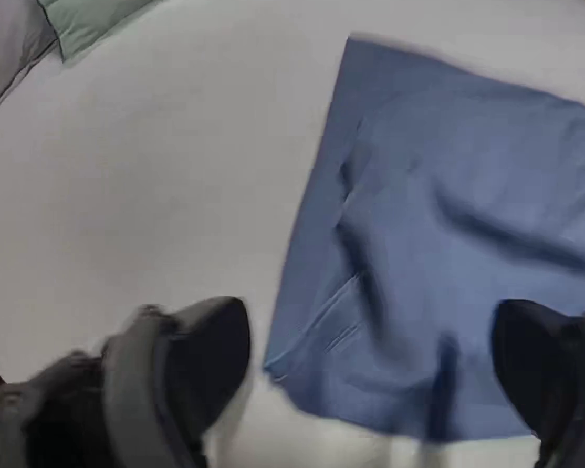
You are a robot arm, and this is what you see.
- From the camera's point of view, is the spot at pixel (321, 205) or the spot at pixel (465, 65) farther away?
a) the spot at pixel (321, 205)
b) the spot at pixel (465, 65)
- b
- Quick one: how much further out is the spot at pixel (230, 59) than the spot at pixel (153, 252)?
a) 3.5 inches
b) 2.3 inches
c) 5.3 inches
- a
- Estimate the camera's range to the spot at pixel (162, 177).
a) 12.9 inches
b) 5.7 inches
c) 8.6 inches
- c
